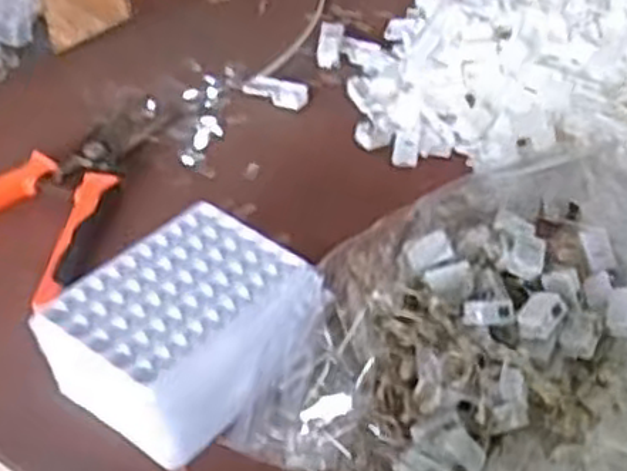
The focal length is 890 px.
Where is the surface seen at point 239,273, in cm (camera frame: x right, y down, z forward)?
(-4.0, 2.3, 52.7)

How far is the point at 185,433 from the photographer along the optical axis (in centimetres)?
49.1

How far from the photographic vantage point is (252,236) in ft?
1.804

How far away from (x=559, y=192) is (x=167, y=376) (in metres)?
0.329

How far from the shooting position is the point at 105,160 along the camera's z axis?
27.34 inches

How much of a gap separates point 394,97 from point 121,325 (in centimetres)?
31.9

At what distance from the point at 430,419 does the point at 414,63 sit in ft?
1.104

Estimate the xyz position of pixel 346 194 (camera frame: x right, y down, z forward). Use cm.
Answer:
(2.7, -3.0, 67.7)

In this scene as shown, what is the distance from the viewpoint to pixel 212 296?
1.690ft

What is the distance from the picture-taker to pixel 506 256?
516 mm

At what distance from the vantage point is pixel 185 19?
860mm

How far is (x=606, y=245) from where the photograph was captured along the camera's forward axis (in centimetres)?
55.1

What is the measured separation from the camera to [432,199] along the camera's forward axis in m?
0.536

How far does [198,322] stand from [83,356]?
0.060 meters

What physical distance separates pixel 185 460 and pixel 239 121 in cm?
32.2

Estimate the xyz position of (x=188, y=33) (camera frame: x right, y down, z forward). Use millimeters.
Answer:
(-103, -173, 839)

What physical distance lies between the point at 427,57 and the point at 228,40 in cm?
20.1

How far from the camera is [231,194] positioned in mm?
679
